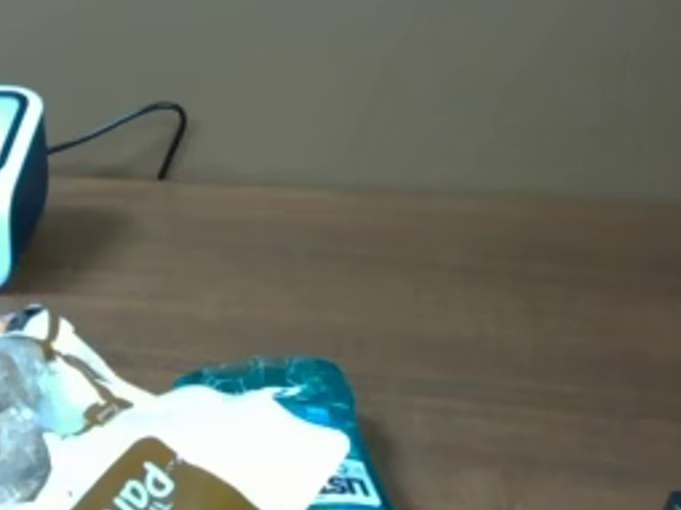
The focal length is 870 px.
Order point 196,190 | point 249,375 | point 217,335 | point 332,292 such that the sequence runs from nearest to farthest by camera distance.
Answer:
point 249,375 → point 217,335 → point 332,292 → point 196,190

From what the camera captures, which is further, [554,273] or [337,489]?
[554,273]

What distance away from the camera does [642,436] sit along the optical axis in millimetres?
409

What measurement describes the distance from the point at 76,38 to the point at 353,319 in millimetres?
283

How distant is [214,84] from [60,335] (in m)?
0.253

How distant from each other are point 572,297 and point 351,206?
163 millimetres

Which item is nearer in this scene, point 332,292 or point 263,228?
point 332,292

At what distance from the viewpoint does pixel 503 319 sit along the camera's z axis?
0.488 m

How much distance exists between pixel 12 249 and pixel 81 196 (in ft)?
0.416

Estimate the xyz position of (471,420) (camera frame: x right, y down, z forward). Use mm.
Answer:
(58, 75, 410)

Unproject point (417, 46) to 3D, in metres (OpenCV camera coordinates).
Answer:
(0.050, -0.139, 0.581)

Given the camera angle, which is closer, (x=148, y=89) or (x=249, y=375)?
(x=249, y=375)

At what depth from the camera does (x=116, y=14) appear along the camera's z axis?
571 millimetres

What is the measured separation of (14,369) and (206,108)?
281 mm

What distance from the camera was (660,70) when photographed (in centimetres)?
58.8

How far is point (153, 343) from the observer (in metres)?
0.448

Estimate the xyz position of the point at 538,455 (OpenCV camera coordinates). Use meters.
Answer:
(0.084, 0.086, 0.393)

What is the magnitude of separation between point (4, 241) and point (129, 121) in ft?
0.566

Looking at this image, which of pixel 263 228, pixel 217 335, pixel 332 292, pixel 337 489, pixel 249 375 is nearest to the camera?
pixel 337 489

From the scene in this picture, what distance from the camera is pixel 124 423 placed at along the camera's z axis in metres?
0.330

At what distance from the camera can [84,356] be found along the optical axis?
39.2 cm

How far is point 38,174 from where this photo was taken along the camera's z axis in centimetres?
51.8

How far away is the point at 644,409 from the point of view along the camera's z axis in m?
0.427
